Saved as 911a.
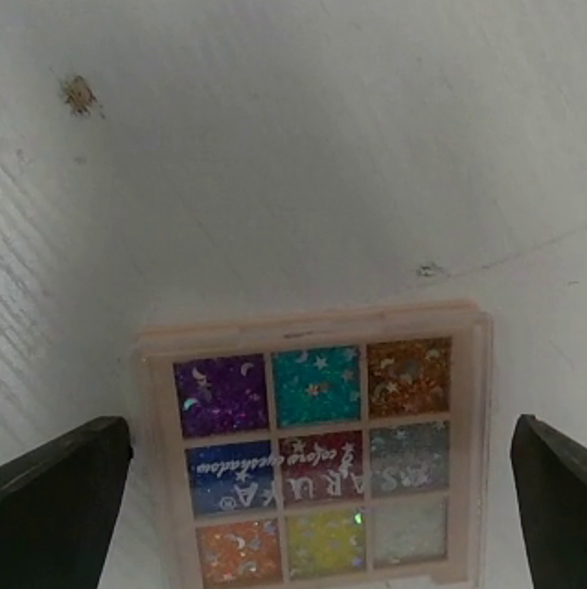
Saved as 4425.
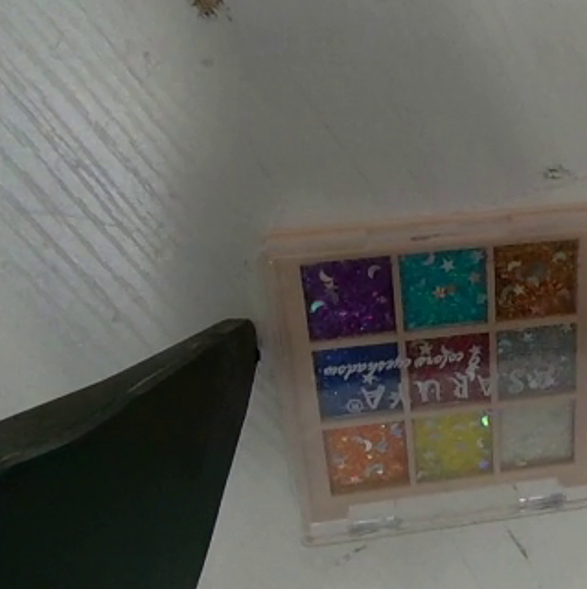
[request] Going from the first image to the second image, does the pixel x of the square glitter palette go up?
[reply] Yes.
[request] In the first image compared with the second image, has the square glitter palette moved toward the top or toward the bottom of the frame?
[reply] Toward the bottom.
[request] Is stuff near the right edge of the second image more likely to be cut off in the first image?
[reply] No.
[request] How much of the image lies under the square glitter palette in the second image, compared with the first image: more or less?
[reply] More.
